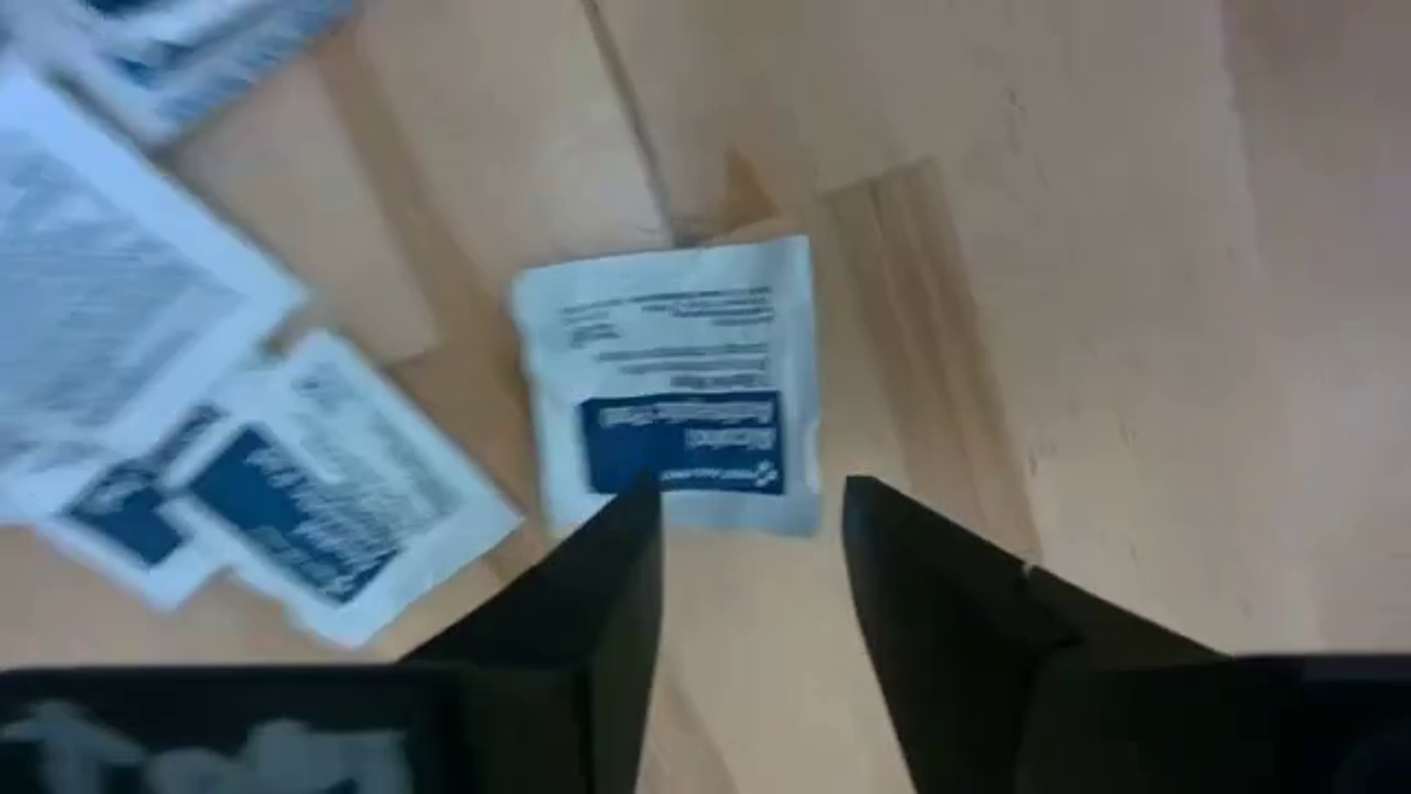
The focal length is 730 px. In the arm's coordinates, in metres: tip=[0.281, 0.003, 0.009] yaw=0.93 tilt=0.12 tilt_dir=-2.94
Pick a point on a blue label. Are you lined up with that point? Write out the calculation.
Blue label: at (677, 413)
Where the gripper would land: (773, 471)
Error right in the picture ≈ -0.017 m
Error up in the picture ≈ 0.010 m
Picture right, in the arm's axes = (cos(yaw), sin(yaw)) = (cos(0.93), sin(0.93)) = (0.598, 0.802)
Picture up, in the arm's axes = (-sin(yaw), cos(yaw)) = (-0.802, 0.598)
Move = error right * picture right + error up * picture up = -0.017 * (0.598, 0.802) + 0.010 * (-0.802, 0.598) = (-0.018, -0.008) m
New position = tip + move = (0.281, 0.003) + (-0.018, -0.008) = (0.263, -0.005) m
Distance to move = sqrt((-0.018)^2 + (-0.008)^2) = 0.01970 m
Lined up (within 0.02 m)? 0.01970 < 0.02, so yes
